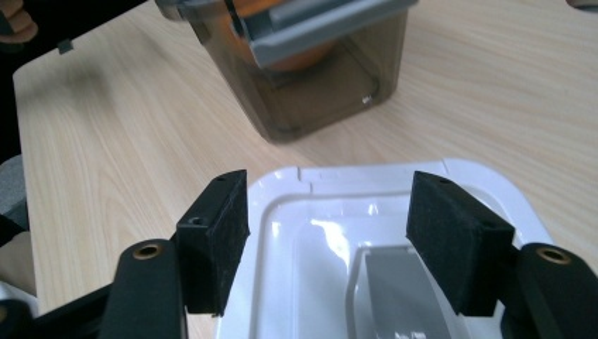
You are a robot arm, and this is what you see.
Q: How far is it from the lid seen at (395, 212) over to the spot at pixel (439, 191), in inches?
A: Roughly 3.4 in.
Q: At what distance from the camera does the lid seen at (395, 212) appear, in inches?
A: Roughly 6.7 in.
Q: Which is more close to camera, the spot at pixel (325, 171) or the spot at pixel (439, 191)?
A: The spot at pixel (439, 191).
